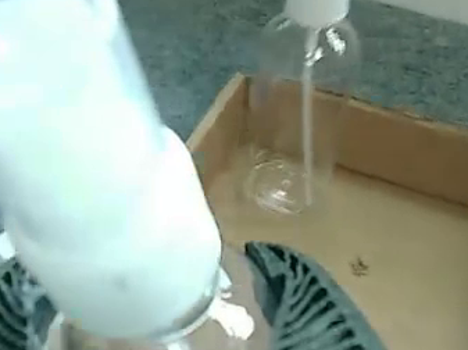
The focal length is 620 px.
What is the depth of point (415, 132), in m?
0.29
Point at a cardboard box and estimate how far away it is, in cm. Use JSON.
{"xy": [446, 232], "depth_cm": 28.6}
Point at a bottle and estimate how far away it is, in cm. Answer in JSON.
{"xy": [307, 52], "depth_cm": 23.7}
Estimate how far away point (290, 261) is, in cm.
10.9
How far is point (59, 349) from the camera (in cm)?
9.8
